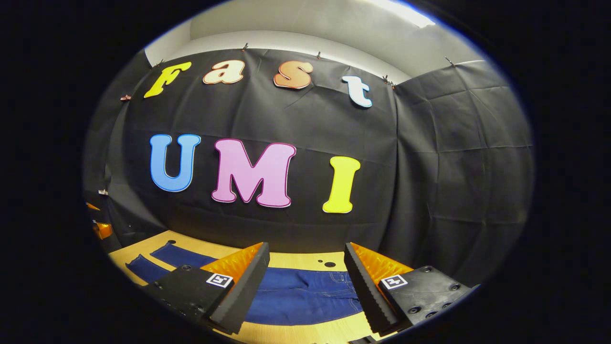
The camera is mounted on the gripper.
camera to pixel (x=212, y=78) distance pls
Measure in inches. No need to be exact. Approximately 22 inches
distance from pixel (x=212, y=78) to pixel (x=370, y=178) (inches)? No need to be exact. Approximately 43 inches
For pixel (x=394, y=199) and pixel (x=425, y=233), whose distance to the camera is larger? Pixel (x=394, y=199)
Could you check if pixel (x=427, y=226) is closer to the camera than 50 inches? Yep
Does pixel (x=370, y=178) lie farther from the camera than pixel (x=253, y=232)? Yep
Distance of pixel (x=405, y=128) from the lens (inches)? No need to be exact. Approximately 30 inches
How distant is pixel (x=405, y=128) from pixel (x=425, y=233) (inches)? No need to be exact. Approximately 28 inches
